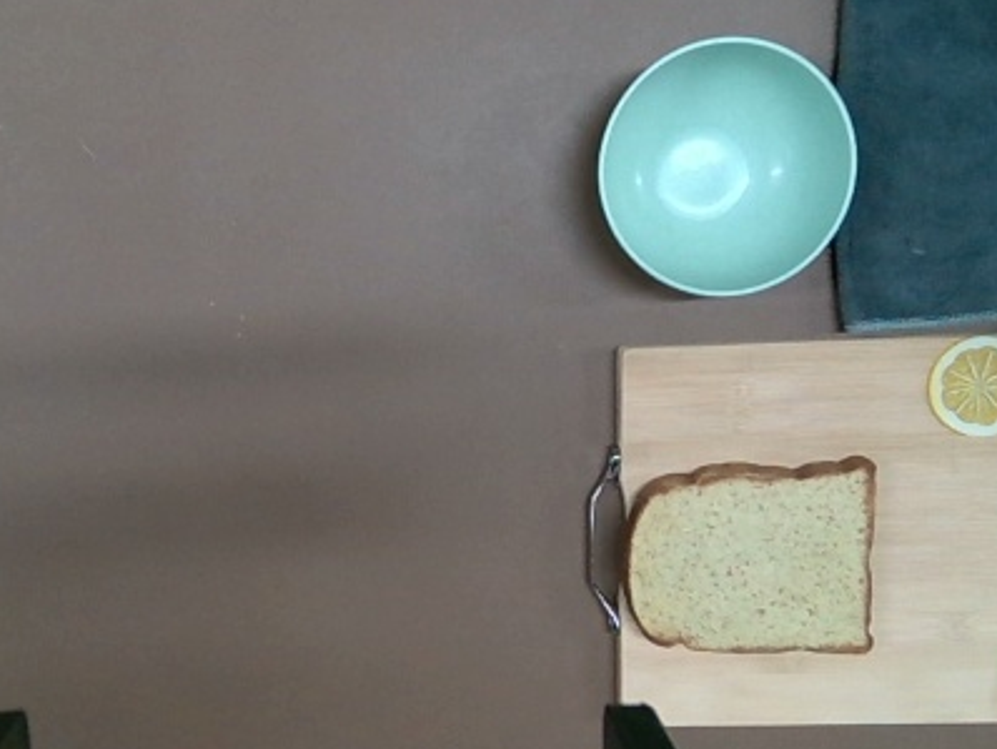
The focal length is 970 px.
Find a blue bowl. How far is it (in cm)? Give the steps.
Position in the image: (725, 146)
Opposite edges: (599, 166), (855, 166)
Size in the image = 855 - 599 = 256 px
Actual size ≈ 13.2 cm
Distance = focal length * actual size / size in the image = 970 * 13.2 / 256 = 50.0 cm
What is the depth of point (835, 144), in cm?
50.9
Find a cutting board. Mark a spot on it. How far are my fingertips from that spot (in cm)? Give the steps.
Where the fingertips would meet: pixel (320, 722), depth ≈ 16.4 cm
Cutting board: pixel (810, 402), depth ≈ 56.3 cm
Ahead = object depth - fingertip depth = 56.3 - 16.4 = 39.9 cm
Right of the fingertips ≈ 25.9 cm
Down from the fingertips ≈ -4.1 cm
Straight-line distance = sqrt(ahead^2 + right^2 + down^2) = sqrt(39.9^2 + 25.9^2 + (-4.1)^2) = 47.7 cm
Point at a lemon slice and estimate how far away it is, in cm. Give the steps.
Position in the image: (983, 379)
Opposite edges: (980, 336), (980, 434)
Size in the image = 434 - 336 = 98 px
Actual size ≈ 5.7 cm
Distance = focal length * actual size / size in the image = 970 * 5.7 / 98 = 56.4 cm
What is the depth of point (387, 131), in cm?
56.2
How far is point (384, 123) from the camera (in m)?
0.56
